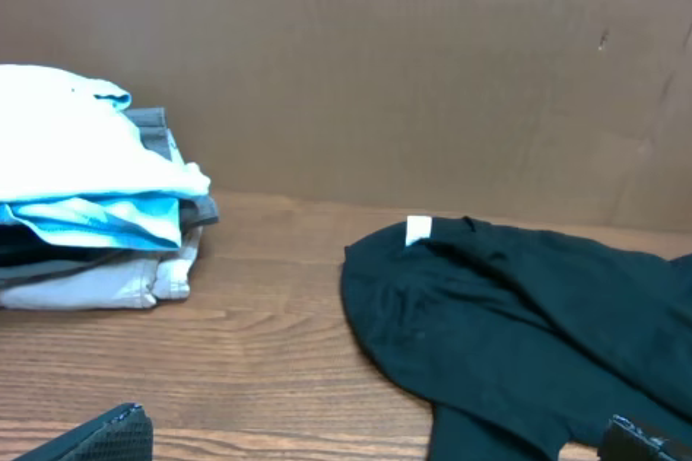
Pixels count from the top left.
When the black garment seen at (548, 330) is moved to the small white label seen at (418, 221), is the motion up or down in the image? up
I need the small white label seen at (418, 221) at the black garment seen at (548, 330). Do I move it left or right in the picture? right
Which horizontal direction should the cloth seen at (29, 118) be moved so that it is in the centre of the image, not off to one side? right
